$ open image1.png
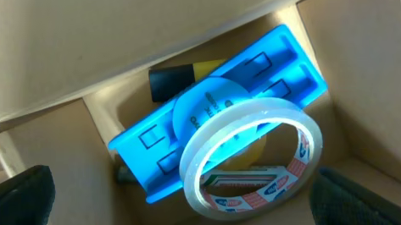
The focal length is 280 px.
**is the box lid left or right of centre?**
left

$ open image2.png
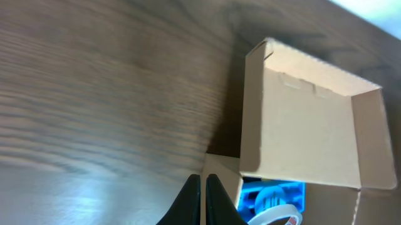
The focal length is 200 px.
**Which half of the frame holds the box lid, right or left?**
right

